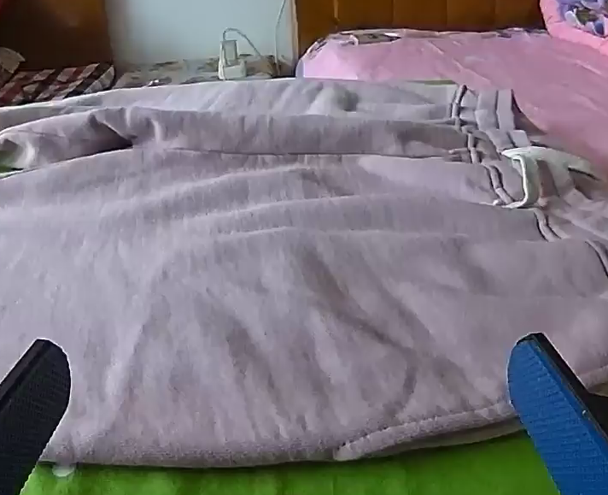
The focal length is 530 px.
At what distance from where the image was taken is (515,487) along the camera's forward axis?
16.6 cm

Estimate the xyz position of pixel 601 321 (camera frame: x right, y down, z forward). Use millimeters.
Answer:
(131, 35, 207)

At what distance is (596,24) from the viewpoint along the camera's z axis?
3.790ft

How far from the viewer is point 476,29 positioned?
148.6cm

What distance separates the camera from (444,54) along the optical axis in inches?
46.22

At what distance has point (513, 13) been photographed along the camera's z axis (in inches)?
57.64

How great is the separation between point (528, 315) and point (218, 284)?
0.472 feet

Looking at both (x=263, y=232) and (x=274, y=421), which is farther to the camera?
(x=263, y=232)

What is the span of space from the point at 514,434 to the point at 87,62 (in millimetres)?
1770

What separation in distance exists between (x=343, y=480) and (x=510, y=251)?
0.484ft

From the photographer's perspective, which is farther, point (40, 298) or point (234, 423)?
point (40, 298)

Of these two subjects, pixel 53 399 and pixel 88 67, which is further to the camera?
pixel 88 67

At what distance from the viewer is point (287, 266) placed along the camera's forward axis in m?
0.26

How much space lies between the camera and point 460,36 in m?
1.35

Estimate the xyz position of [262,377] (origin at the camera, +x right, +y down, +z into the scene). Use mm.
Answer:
(-16, 52, 206)

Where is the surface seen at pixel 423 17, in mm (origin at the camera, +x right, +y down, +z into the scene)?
(368, -686, 1463)

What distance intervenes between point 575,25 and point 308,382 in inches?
57.76

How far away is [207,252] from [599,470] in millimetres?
221

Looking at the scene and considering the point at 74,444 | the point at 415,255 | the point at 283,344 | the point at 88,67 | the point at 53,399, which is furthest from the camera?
the point at 88,67

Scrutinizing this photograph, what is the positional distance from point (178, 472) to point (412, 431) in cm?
8.5

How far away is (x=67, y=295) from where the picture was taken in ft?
0.81

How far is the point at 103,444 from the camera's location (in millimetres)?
179

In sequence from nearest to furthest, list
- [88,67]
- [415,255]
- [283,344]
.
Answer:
[283,344], [415,255], [88,67]
